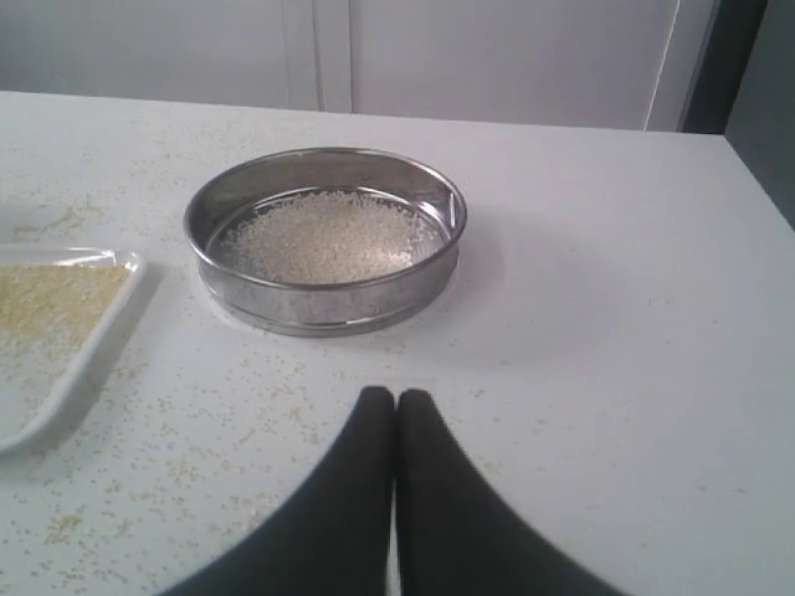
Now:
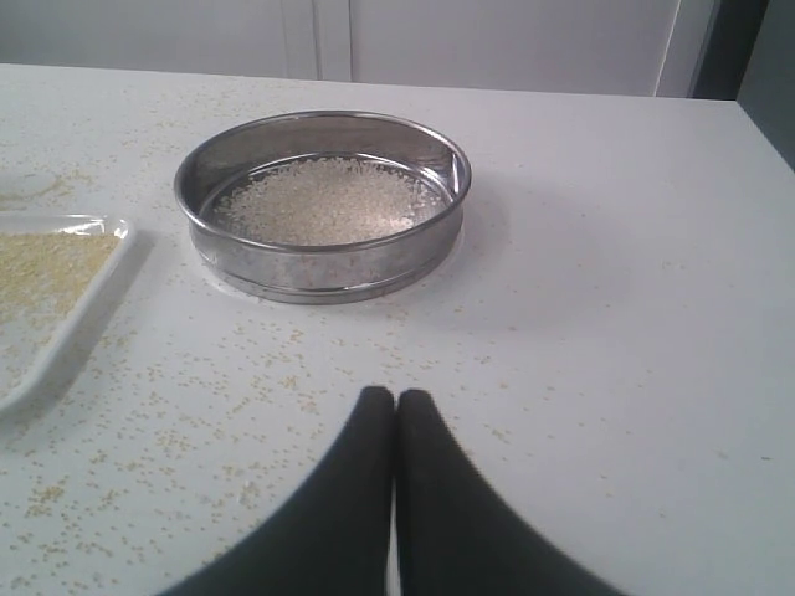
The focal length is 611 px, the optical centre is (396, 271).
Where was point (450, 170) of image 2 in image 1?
[447, 207]
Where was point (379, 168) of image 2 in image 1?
[379, 201]
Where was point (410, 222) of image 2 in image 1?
[408, 257]
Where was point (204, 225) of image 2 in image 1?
[211, 262]
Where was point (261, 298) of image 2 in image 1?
[266, 331]
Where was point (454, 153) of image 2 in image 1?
[451, 192]
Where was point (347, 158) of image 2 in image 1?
[348, 191]
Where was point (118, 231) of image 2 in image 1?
[129, 264]
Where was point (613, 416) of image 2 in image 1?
[598, 449]
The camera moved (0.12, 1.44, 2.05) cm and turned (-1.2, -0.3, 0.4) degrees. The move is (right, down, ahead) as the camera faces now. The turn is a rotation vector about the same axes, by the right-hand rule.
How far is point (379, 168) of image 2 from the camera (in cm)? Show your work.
Match in image 1: (379, 201)
Lens distortion: small
Without the rotation = (379, 201) rotated by (1.2, 0.3, -0.4) degrees = (382, 188)
Shift in y = 188 − 168 = 20 px
Pixels from centre = 188 − 271 = -83 px
Depth = (focal length × move down − pixels from centre × move ahead) / shift = (611 × 1.44 − (-83) × 2.05) / 20 = (879.84 − (-170.15)) / 20 = 1049.99 / 20 = 52.5 cm
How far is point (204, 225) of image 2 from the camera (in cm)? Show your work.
Match in image 1: (211, 262)
Lens distortion: small
Without the rotation = (211, 262) rotated by (1.2, 0.3, -0.4) degrees = (214, 250)
Shift in y = 250 − 225 = 25 px
Pixels from centre = 250 − 271 = -21 px
Depth = (focal length × move down − pixels from centre × move ahead) / shift = (611 × 1.44 − (-21) × 2.05) / 25 = (879.84 − (-43.05)) / 25 = 922.89 / 25 = 36.9 cm
